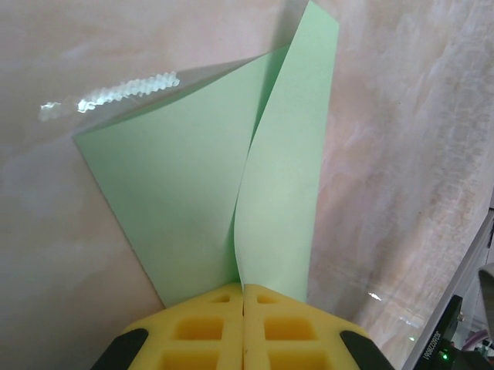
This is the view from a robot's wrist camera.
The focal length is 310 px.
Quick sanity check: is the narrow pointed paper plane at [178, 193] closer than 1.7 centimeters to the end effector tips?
no

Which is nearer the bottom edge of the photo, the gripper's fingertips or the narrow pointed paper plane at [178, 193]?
the gripper's fingertips

